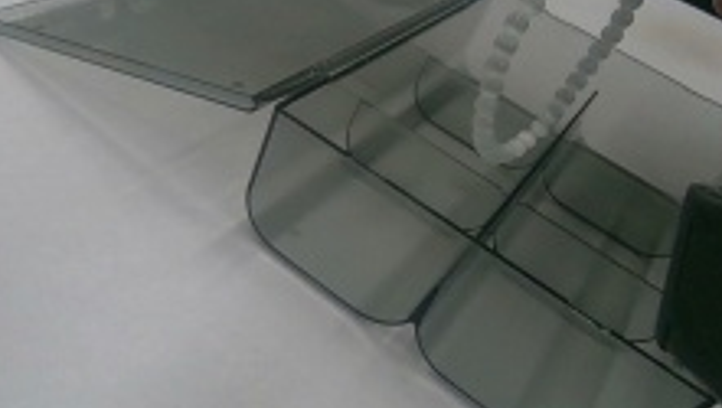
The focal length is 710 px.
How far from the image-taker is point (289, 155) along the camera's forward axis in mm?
196

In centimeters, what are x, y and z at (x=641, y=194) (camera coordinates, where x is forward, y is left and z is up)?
(32.5, -11.6, 0.4)

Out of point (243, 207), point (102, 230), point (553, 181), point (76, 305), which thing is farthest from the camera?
point (553, 181)

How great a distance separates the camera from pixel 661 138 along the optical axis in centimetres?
32.6

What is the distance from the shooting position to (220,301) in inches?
7.52

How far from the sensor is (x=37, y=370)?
15.3 cm

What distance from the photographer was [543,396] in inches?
7.55

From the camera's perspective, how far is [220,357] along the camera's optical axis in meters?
0.18

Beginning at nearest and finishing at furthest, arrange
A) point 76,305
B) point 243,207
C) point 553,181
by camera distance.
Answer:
point 76,305
point 243,207
point 553,181

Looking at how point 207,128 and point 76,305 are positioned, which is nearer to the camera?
point 76,305

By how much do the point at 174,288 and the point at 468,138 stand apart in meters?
0.16

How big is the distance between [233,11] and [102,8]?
0.204 feet

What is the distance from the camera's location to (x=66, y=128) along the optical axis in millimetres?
219

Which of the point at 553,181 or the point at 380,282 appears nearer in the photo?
the point at 380,282

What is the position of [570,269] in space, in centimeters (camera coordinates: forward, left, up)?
(26.3, -7.1, -2.3)

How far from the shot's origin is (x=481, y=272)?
183 millimetres

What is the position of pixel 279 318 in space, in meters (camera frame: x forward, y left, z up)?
(0.195, 0.023, -0.032)

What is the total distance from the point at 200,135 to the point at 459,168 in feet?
0.34

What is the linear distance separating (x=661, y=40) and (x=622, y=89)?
202 mm

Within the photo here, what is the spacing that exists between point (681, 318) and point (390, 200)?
0.11 meters

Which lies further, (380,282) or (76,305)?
(380,282)

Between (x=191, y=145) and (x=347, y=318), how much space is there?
0.08 meters

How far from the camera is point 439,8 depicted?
0.935 feet
